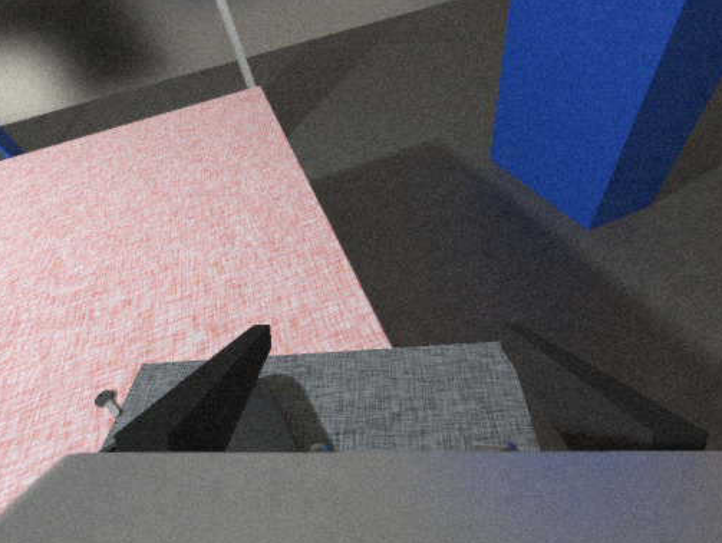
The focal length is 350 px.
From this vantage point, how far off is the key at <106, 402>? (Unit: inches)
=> 15.6 in.
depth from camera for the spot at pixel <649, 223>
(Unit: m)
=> 1.322 m.
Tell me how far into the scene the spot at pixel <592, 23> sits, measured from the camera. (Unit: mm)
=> 1046 mm.
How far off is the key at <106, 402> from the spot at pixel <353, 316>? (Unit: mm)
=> 297 mm.
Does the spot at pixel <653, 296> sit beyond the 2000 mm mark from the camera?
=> No.
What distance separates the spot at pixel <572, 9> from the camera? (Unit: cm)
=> 108.9 cm.
